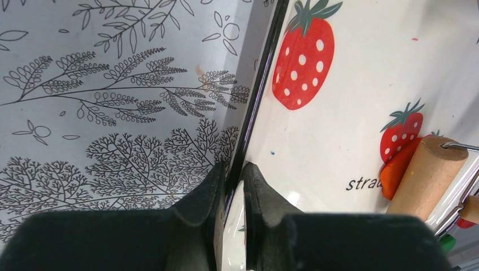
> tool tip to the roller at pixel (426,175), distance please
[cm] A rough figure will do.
I estimate 17cm.
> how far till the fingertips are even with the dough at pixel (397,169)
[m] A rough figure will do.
Roughly 0.04m.
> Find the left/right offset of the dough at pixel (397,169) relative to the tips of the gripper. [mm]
About 146mm right, I think.
